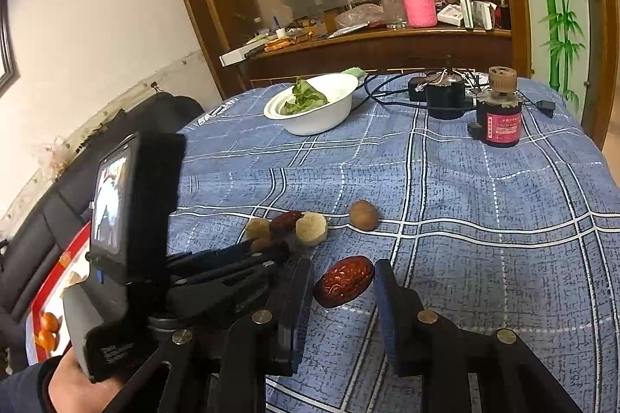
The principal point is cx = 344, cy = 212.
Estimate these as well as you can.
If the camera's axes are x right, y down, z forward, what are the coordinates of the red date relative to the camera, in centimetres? (0.1, 3.4, 11.3)
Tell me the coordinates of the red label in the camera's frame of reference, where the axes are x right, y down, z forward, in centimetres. (17.4, -9.0, 24.8)
